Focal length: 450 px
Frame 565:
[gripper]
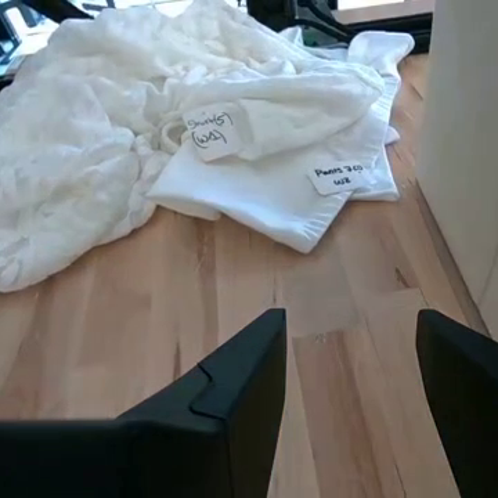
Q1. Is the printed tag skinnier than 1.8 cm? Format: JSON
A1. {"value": false}

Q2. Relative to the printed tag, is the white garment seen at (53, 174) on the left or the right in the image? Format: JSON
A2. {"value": "left"}

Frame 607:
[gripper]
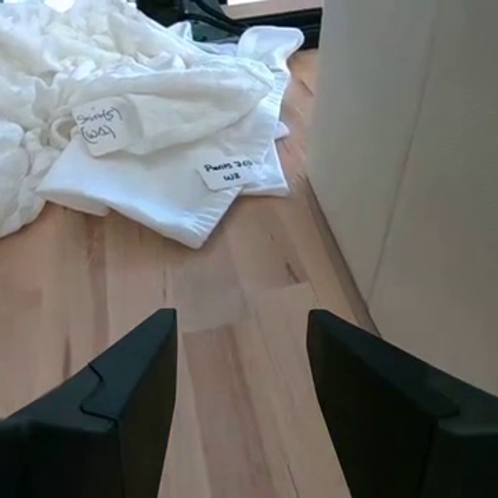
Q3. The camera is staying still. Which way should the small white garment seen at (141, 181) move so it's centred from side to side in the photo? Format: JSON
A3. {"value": "right"}

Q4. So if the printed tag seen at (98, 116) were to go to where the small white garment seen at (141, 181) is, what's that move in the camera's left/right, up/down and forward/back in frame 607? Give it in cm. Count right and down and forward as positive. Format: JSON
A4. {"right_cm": 3.6, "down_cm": 5.4, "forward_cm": -1.7}

